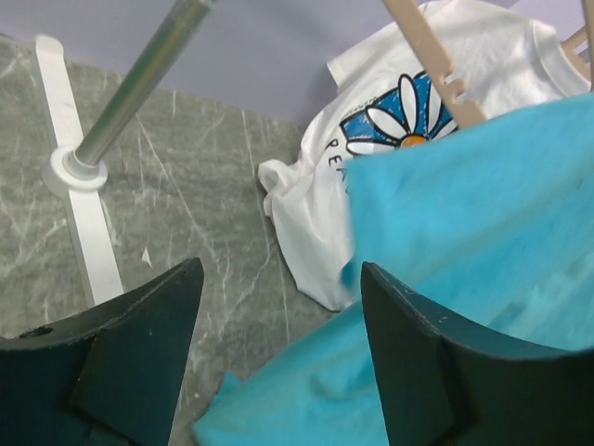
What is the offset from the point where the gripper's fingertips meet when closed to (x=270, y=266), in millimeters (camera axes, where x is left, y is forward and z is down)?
(32, 405, 44)

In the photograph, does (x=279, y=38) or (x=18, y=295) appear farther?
(x=279, y=38)

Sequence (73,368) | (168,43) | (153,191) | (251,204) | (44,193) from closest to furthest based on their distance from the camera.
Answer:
(73,368)
(168,43)
(44,193)
(153,191)
(251,204)

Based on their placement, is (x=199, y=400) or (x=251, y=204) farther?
(x=251, y=204)

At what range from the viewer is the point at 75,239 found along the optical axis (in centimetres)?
36.0

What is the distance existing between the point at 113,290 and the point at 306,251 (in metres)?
0.309

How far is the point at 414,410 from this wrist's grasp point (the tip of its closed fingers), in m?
0.078

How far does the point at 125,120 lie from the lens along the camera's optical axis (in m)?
0.332

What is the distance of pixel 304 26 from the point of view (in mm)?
599

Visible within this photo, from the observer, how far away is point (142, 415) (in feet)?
0.307

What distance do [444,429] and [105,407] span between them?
6.9 centimetres

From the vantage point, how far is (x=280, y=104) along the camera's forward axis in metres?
0.746

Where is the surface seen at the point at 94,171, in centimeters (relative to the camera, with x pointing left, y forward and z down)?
(21.2, 37.9, -5.7)

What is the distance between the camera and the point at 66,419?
66mm

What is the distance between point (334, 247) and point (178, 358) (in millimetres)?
522

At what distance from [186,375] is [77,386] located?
1.155ft

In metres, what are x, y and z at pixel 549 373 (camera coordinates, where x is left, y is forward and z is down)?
(-0.031, 0.043, 0.018)

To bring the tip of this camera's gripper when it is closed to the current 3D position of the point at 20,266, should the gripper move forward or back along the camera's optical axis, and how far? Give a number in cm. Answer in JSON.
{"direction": "forward", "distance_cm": 17.6}

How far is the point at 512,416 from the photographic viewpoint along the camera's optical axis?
0.052 m

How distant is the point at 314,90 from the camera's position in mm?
749

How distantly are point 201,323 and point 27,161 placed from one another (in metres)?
0.253

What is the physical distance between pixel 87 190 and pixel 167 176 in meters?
0.128

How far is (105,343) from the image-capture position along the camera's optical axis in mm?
75

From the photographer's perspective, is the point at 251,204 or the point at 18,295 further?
the point at 251,204

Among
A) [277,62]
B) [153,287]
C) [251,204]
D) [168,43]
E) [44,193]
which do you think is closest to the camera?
[153,287]

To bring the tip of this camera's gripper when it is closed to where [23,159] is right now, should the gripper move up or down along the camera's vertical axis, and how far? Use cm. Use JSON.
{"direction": "up", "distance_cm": 8.6}

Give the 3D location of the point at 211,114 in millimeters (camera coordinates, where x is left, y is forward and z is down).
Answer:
(147, 628, -192)
